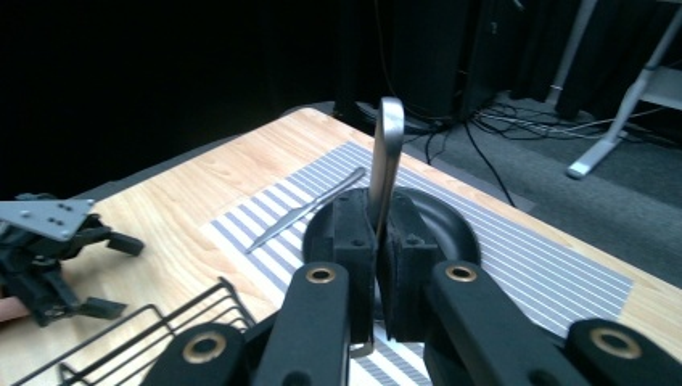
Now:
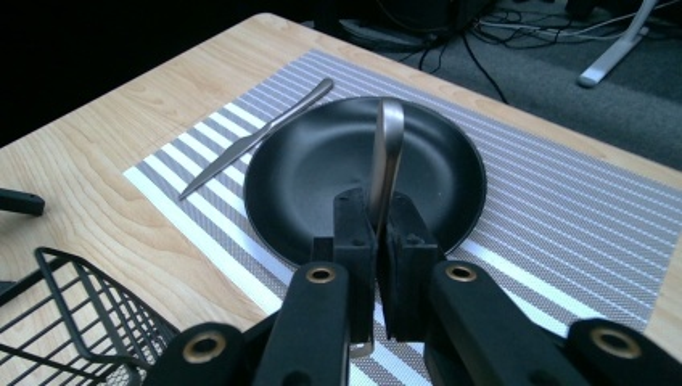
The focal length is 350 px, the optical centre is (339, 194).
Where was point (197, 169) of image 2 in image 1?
[259, 230]
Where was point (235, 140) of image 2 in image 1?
[289, 210]
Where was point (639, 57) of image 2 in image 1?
[620, 155]
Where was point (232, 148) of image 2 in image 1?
[287, 216]
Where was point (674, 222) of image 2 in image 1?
[618, 299]
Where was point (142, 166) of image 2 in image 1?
[215, 223]
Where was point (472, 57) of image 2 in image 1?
[472, 143]
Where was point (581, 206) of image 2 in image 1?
[551, 282]
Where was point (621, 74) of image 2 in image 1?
[605, 169]
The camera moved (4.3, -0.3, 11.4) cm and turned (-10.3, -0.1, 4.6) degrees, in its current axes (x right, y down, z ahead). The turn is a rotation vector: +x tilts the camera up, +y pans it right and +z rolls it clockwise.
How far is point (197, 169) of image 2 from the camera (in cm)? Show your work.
Match in image 1: (259, 230)
Lens distortion: small
Without the rotation = (259, 230) rotated by (10.3, 0.1, -4.6) degrees = (261, 173)
Shift in x = 261 − 197 = 64 px
Pixels from centre = 261 − 339 = -78 px
Depth = (focal length × move right − pixels from centre × move ahead) ÷ shift = (350 × 4.3 − (-78) × 11.4) ÷ 64 = (1505 − (-889.2)) ÷ 64 = 2394.2 ÷ 64 = 37.4 cm
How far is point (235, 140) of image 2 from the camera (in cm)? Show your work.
Match in image 1: (289, 210)
Lens distortion: small
Without the rotation = (289, 210) rotated by (10.3, 0.1, -4.6) degrees = (288, 151)
Shift in x = 288 − 235 = 53 px
Pixels from centre = 288 − 339 = -51 px
Depth = (focal length × move right − pixels from centre × move ahead) ÷ shift = (350 × 4.3 − (-51) × 11.4) ÷ 53 = (1505 − (-581.4)) ÷ 53 = 2086.4 ÷ 53 = 39.4 cm
